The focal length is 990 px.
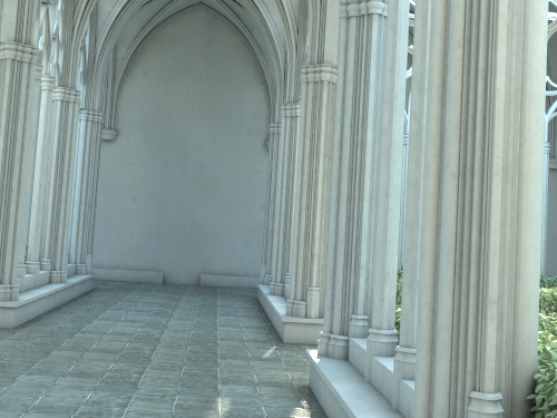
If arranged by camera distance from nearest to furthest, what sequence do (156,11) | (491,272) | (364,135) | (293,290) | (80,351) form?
(491,272), (364,135), (80,351), (293,290), (156,11)

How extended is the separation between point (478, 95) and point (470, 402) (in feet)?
5.33

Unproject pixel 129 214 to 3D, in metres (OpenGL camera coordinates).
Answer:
(-4.06, -0.14, -27.12)

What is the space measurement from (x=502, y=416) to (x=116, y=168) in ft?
74.4

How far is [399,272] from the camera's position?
22.2 meters

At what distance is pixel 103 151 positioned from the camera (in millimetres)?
27108

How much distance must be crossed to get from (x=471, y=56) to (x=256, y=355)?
795cm

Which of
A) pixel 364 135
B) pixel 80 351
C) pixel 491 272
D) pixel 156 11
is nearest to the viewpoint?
pixel 491 272

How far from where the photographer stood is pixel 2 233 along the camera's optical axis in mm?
14265

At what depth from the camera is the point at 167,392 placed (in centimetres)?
950

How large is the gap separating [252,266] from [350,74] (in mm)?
17565

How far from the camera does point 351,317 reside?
32.3ft

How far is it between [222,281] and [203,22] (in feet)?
23.6

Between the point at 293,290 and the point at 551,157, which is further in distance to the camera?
the point at 551,157

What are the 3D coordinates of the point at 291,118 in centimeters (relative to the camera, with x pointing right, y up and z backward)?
(25, 177, -1925)

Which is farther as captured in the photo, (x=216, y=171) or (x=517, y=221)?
(x=216, y=171)

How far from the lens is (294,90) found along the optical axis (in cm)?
1928

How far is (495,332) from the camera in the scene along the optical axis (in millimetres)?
5212

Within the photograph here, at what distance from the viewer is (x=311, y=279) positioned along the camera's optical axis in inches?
569

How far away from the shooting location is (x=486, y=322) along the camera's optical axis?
17.1 feet

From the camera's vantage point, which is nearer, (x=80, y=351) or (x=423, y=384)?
(x=423, y=384)

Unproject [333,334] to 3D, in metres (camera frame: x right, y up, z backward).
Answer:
(0.55, -1.25, -9.98)

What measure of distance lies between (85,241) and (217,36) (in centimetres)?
789
